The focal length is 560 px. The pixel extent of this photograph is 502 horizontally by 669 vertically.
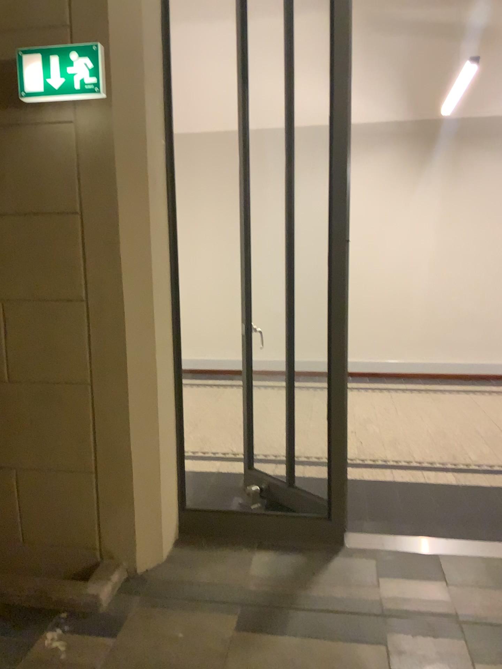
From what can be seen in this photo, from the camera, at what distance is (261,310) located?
3494mm

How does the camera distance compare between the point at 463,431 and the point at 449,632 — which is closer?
the point at 449,632

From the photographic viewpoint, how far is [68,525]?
8.84 ft

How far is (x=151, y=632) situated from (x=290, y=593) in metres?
0.62

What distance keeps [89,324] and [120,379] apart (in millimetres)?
289

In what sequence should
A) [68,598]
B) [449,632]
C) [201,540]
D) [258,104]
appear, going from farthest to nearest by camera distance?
[258,104], [201,540], [68,598], [449,632]

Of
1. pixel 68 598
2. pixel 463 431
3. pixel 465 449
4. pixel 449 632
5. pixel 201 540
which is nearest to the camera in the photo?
pixel 449 632

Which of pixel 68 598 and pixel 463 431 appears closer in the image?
pixel 68 598

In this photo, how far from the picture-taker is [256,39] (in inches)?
147

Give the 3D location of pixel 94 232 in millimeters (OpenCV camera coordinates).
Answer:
(-694, -422, 2477)

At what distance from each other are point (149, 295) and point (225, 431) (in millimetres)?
1937

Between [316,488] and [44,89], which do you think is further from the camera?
[316,488]

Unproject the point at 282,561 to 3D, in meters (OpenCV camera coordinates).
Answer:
(0.16, 1.14, 2.70)

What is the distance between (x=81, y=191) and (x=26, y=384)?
942 millimetres

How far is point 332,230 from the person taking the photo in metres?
2.63

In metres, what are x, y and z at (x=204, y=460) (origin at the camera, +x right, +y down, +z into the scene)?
(-0.33, 0.96, 4.03)

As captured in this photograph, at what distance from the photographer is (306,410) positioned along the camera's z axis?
4.14m

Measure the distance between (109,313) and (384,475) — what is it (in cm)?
223

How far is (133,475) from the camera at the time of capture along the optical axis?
2619 mm

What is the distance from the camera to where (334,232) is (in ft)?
8.63

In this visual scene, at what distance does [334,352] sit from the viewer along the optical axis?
9.07 ft

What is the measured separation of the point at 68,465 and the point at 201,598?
0.87 m

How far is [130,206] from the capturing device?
2.51 m
